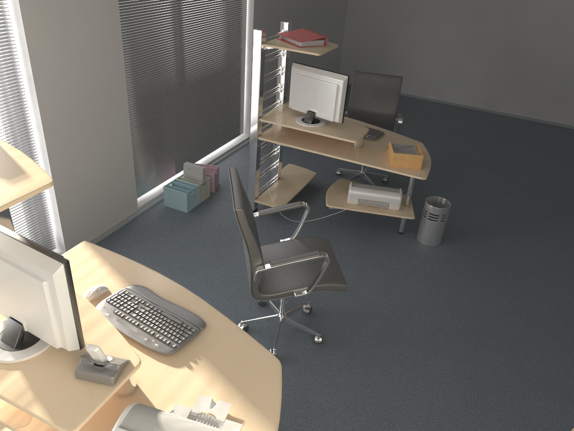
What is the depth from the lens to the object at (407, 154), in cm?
384.6
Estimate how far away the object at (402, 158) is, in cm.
387.5
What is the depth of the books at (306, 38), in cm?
383.7
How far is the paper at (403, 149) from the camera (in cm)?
385.6
